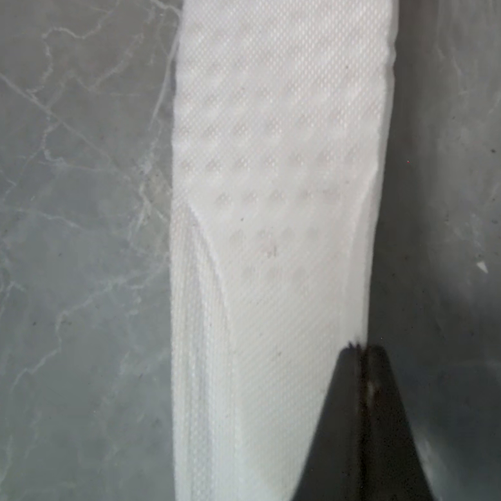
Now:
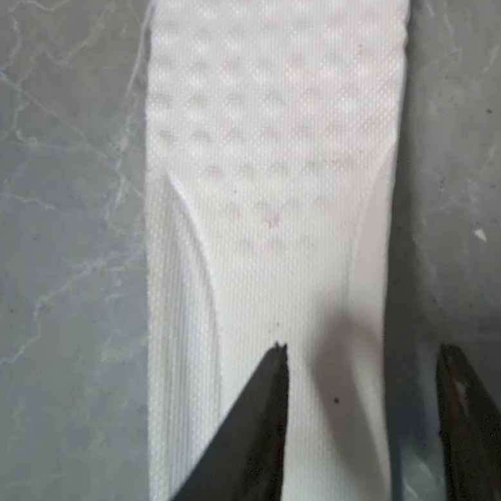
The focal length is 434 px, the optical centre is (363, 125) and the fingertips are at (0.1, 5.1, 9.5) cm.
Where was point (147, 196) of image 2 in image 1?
[171, 221]
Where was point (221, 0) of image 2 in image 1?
[232, 32]
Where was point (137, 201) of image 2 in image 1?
[158, 223]
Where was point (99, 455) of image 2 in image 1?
[114, 465]
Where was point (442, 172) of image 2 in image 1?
[447, 206]
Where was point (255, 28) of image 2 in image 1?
[258, 57]
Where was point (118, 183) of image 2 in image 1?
[141, 205]
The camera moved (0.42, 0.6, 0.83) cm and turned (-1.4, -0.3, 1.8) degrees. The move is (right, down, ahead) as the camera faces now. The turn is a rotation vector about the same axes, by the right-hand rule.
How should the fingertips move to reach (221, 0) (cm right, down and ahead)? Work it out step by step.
Match in image 1: (232, 32)
Lens distortion: small, but non-square pixels can throw off triangulation
Depth by eye ~ 12.3 cm
Right of the camera ~ -4.0 cm
Down from the camera ~ -3.3 cm
From the fingertips = (right, down, depth) - fingertips = (-4.0, -3.3, 12.3) - (0.1, 5.1, 9.5) = (-4.1, -8.4, 2.8) cm
Between the fingers? no
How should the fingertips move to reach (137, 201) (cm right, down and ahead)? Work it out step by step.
Match in image 1: (158, 223)
Lens distortion: small
With the camera's turn undone = (158, 223) rotated by (1.4, 0.3, -1.8) degrees = (165, 218)
Shift in x = 165 - 137 = 28 px
Pixels from centre = 165 - 363 = -198 px
Depth = (focal length * move right - pixels from centre * move ahead) / shift = (434 * 0.42 - (-198) * 0.83) / 28 = (182.28 - (-164.34)) / 28 = 346.62 / 28 = 12.4 cm
Right of the camera ~ -6.5 cm
Down from the camera ~ 2.0 cm
From the fingertips = (right, down, depth) - fingertips = (-6.5, 2.0, 12.4) - (0.1, 5.1, 9.5) = (-6.6, -3.1, 2.9) cm
Between the fingers? no
